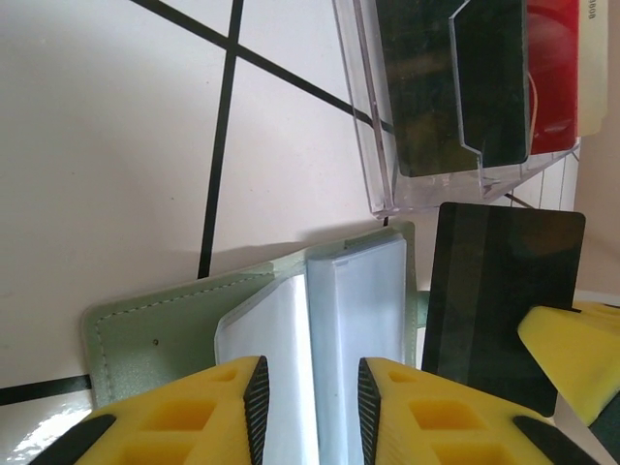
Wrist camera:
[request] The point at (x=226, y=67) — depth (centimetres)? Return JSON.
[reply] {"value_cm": 12}
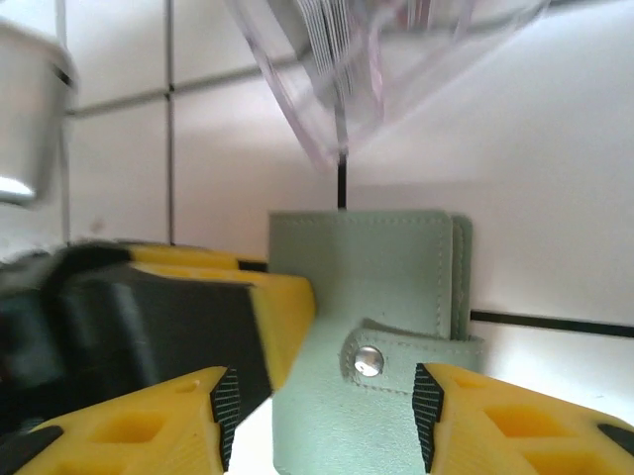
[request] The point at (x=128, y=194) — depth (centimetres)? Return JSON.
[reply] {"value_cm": 22}
